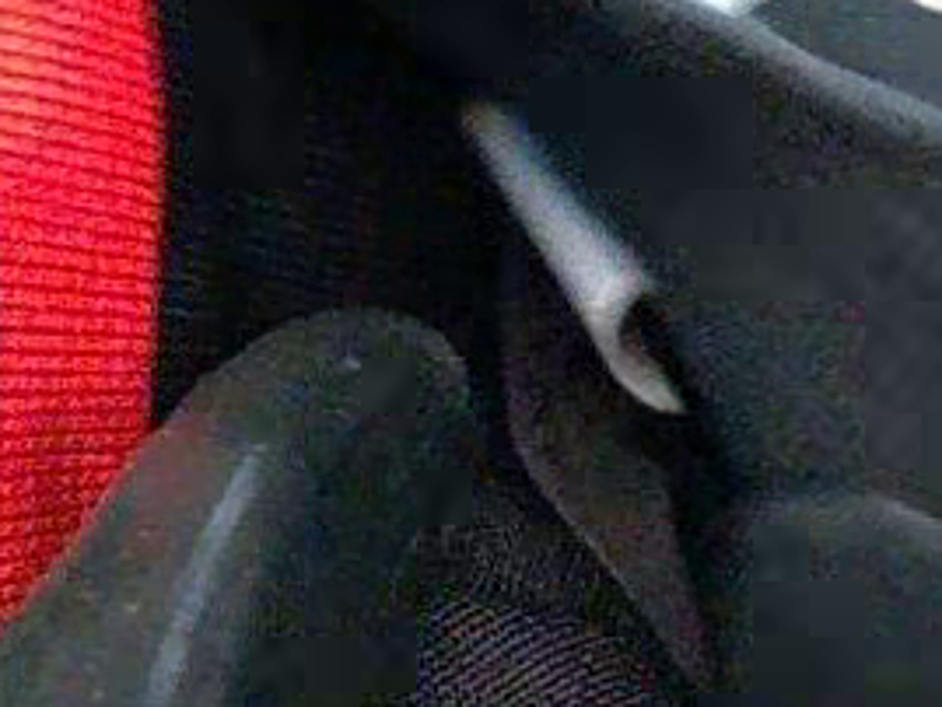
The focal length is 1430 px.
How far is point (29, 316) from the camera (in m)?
0.088
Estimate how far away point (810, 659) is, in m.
0.095
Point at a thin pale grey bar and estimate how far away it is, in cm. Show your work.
Position in the image: (576, 260)
Endpoints: (497, 107), (681, 413)
Size in the image = √((681 - 497)² + (413 - 107)²) = 357 px
Real size ≈ 2.6 cm
Distance = focal length · real size / size in the image = 1430 · 2.6 / 357 = 10.4 cm
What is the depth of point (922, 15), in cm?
11.1
